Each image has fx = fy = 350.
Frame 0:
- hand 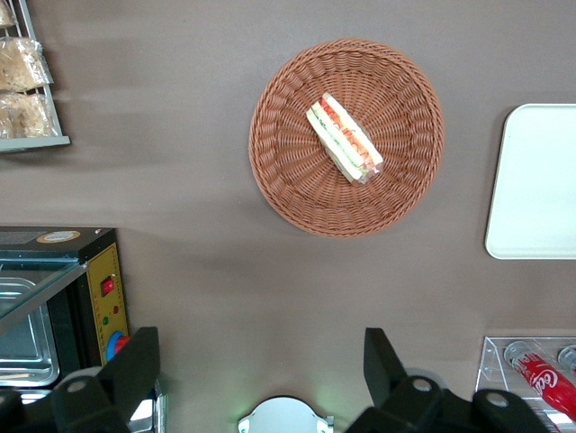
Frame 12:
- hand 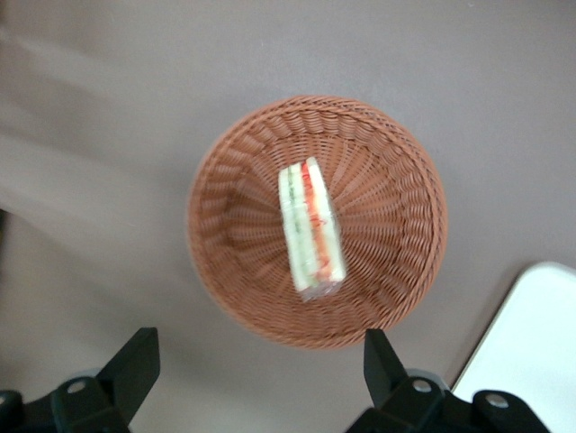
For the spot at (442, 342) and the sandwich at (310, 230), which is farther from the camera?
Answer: the spot at (442, 342)
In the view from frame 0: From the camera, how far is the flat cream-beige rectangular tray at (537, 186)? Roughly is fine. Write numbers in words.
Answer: five hundred ninety-five millimetres
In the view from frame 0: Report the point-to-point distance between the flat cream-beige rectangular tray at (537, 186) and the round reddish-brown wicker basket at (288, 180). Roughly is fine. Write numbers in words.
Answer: four hundred twenty-seven millimetres
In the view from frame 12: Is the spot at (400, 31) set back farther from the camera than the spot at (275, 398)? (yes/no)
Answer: no
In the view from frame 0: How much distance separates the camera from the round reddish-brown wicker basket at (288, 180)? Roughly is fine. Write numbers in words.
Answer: five hundred eighty-four millimetres
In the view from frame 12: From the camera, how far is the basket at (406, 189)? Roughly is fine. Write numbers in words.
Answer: four hundred millimetres
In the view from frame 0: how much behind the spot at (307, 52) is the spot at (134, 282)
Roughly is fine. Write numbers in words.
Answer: one hundred sixty millimetres
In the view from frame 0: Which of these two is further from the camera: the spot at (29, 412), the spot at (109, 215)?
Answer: the spot at (109, 215)
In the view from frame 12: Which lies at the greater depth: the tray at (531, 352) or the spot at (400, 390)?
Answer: the tray at (531, 352)
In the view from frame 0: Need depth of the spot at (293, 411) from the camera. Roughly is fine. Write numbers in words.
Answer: six hundred eighty-one millimetres
